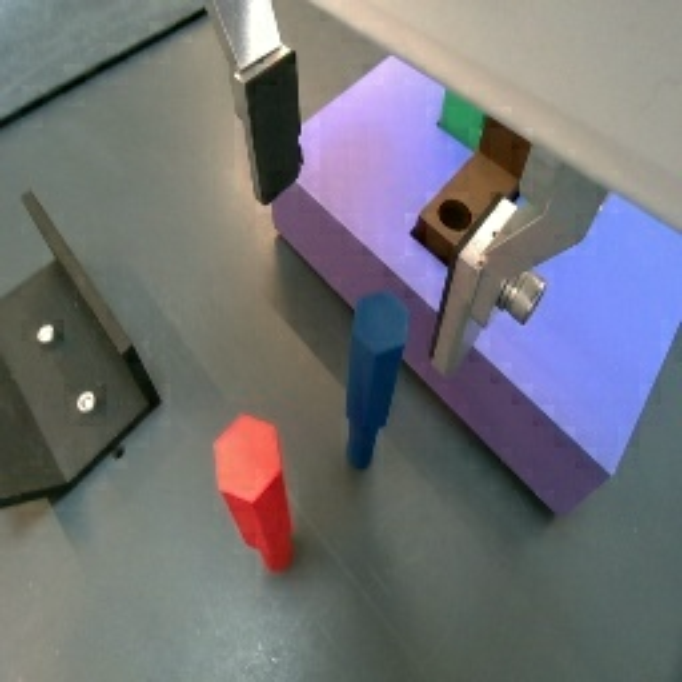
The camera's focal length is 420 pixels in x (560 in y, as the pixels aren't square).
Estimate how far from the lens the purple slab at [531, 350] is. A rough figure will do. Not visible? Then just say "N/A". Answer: 206 mm
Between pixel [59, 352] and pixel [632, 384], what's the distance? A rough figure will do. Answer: 318 mm
